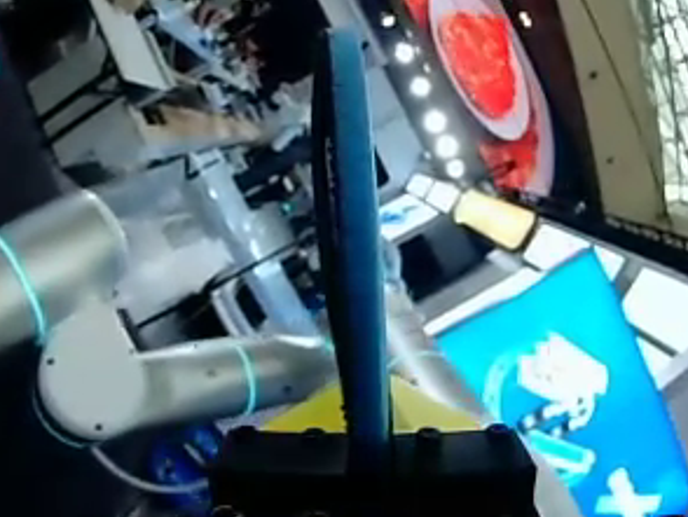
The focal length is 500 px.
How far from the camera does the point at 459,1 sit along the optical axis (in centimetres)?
607.0

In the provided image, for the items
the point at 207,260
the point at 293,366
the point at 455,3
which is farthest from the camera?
the point at 455,3

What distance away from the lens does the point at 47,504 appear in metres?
0.497

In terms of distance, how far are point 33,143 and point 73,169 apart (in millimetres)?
1844

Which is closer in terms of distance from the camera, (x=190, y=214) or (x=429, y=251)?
(x=190, y=214)

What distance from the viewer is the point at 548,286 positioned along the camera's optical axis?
50.65 inches

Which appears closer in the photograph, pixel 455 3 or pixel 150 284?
pixel 150 284

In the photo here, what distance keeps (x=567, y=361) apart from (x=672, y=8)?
581.8cm

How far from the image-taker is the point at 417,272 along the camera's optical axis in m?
5.841

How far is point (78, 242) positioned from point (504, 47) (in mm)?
6921

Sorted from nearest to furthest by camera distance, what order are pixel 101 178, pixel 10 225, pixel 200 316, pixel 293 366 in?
pixel 10 225, pixel 293 366, pixel 101 178, pixel 200 316

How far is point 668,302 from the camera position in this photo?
9.923 feet

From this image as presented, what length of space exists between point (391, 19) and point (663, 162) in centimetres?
432.6

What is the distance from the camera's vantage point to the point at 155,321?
8.759 feet

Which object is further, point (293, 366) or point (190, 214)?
point (190, 214)

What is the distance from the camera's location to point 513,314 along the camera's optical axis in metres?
1.300

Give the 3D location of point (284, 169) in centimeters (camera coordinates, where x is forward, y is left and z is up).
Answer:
(452.4, 55.8, 81.6)

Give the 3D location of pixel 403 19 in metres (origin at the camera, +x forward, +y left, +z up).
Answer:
(6.308, -0.812, 3.316)

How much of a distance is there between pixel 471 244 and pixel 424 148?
157.2cm

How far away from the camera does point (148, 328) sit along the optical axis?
257.8 cm

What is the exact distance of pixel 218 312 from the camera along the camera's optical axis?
2911 mm

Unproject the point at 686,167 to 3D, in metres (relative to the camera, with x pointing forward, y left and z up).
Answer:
(5.126, -4.345, 1.026)

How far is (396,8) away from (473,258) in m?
3.642
